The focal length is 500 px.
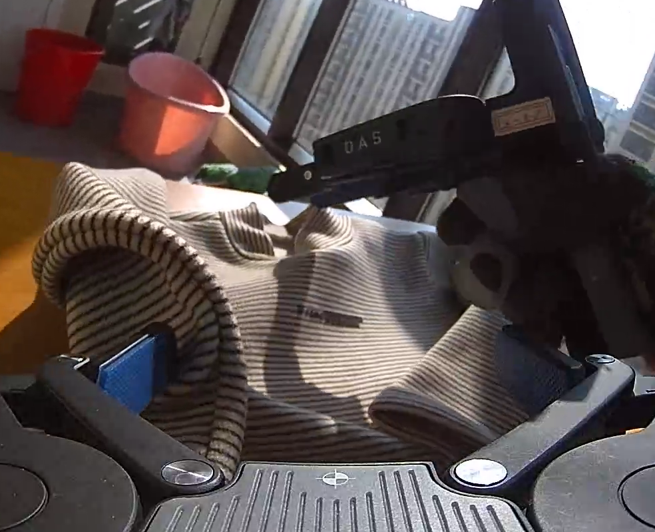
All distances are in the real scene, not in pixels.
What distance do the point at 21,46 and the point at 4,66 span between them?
109 mm

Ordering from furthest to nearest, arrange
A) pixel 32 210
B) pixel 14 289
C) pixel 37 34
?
pixel 37 34
pixel 32 210
pixel 14 289

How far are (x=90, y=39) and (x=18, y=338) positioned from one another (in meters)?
1.959

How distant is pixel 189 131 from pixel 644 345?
5.557 ft

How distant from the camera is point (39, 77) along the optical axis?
150.1 cm

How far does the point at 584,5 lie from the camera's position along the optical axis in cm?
95.4

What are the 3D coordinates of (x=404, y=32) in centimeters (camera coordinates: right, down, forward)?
(23.8, -71.2, 139.2)

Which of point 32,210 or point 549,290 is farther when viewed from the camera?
point 32,210

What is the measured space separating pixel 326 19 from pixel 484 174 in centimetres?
161.0

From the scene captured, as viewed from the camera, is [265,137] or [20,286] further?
[265,137]

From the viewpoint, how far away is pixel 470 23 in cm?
112.9

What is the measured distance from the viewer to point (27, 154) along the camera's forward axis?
1.382 m

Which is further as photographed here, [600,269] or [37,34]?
[37,34]

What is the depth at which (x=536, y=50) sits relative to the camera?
0.191 metres

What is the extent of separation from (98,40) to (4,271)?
6.653ft

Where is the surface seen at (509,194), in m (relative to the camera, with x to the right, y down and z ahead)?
(0.083, -0.032, 0.214)

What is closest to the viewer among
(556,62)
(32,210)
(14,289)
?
(556,62)

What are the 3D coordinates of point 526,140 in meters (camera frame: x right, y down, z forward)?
(0.088, -0.054, 0.201)

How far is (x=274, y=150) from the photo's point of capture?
1710 mm

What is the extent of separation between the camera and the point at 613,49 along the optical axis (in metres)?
0.917

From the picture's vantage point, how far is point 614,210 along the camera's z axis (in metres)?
0.194

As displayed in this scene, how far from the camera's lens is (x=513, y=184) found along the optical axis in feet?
0.696

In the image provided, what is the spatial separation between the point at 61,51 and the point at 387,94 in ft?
3.832
